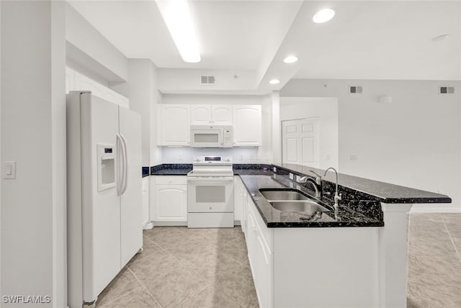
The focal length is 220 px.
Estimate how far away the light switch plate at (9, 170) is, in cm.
152.2
